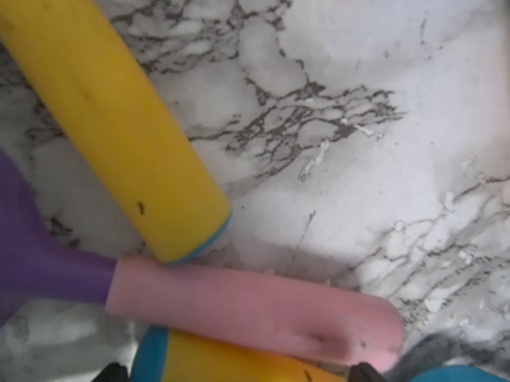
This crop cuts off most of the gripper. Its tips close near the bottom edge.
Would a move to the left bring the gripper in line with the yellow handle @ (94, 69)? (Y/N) Y
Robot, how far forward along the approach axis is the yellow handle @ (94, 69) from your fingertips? 0.2 in
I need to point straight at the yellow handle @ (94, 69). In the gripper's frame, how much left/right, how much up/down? 1.1 in to the left / 3.3 in up
